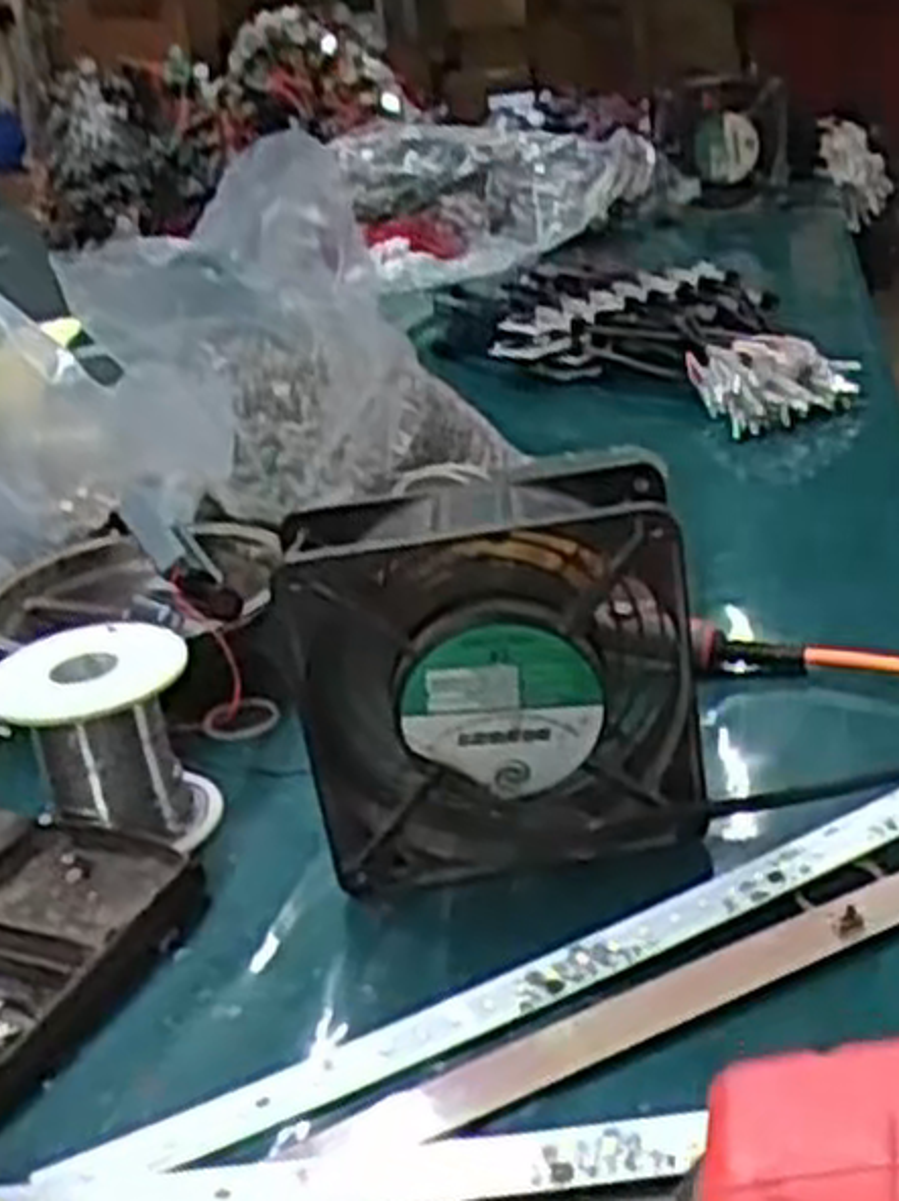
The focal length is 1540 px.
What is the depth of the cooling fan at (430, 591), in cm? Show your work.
Edge pixels: (288, 683), (692, 610)
Real size ≈ 12.9 cm
Apparent size = √((692 - 288)² + (683 - 610)²) = 411 px
Depth = focal length · real size / apparent size = 1540 · 12.9 / 411 = 48.3 cm
